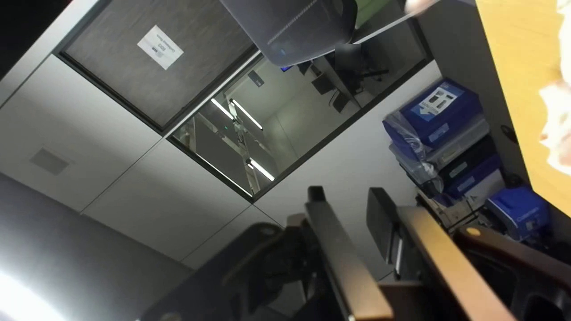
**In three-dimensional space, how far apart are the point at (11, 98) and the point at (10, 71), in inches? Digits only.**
8.5

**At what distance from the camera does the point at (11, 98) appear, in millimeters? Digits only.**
2515

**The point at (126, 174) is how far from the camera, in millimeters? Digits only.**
3045

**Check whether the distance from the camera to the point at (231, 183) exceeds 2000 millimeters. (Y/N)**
Y

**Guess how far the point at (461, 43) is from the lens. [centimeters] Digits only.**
244.7

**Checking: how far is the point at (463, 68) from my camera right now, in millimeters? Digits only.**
2716

